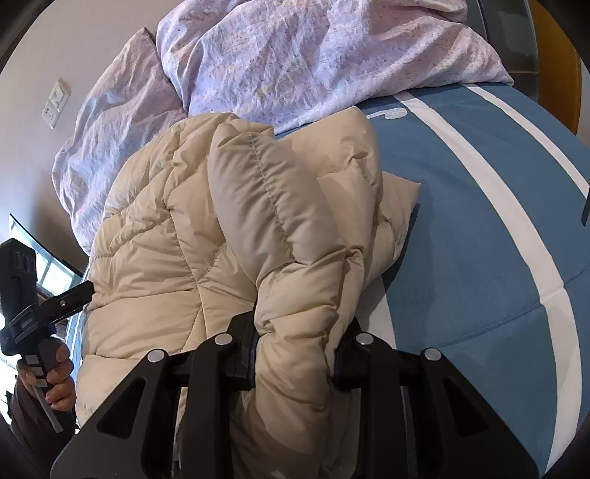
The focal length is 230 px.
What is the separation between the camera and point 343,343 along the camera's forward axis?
7.3 cm

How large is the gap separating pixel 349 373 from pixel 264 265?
4.7cm

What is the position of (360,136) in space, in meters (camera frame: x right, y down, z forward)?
(0.035, -0.055, 0.109)

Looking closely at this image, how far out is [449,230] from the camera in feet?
0.428

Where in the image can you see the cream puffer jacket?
(207, 228)

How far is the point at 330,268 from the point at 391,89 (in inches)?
11.75

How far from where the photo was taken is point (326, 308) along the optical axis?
71 mm

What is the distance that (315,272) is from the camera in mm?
74

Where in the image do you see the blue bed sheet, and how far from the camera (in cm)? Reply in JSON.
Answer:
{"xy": [479, 228], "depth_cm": 11.9}

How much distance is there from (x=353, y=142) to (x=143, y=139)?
44.4 cm

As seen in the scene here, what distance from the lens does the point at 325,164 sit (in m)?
0.107

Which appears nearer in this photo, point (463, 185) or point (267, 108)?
point (463, 185)

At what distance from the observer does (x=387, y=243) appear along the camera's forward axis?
106 mm

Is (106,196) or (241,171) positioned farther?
(106,196)

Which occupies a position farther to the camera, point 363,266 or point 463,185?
point 463,185

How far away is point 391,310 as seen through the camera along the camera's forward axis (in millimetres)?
122

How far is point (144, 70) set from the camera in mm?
278

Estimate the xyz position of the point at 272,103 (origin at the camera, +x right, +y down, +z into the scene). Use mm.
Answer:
(-32, -197, 289)

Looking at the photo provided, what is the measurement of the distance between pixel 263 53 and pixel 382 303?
32.2cm
